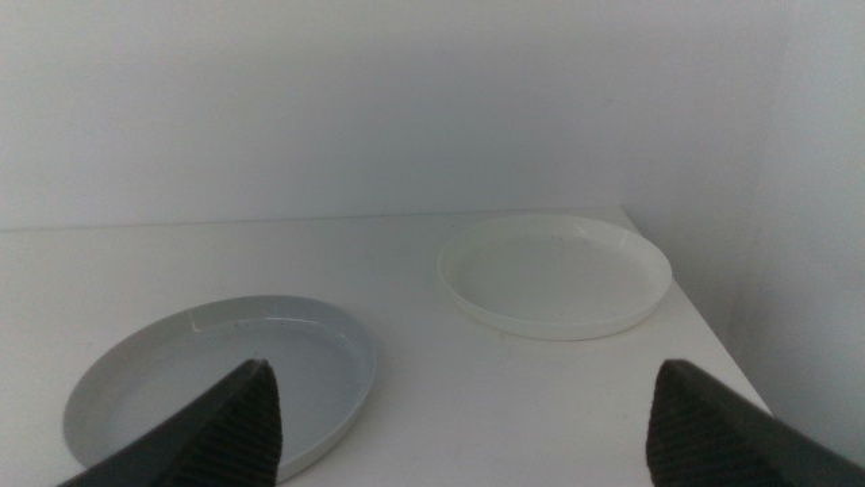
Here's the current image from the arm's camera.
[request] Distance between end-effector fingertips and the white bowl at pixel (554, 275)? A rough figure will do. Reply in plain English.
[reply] The white bowl at pixel (554, 275) is located 43 cm from the end effector's fingertips.
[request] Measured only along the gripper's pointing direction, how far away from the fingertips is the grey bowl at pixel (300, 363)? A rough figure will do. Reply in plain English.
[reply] The along-axis distance from the fingertips to the grey bowl at pixel (300, 363) works out to 27 cm.
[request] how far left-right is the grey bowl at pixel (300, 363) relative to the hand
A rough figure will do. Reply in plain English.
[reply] Compared with the fingertips, the grey bowl at pixel (300, 363) sits off to the side by 10 cm to the left.
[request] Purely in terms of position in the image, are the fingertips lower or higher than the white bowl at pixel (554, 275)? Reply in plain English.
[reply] The fingertips are lower in the image.
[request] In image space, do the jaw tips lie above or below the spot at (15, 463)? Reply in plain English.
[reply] The jaw tips appear above the spot at (15, 463) in the image.
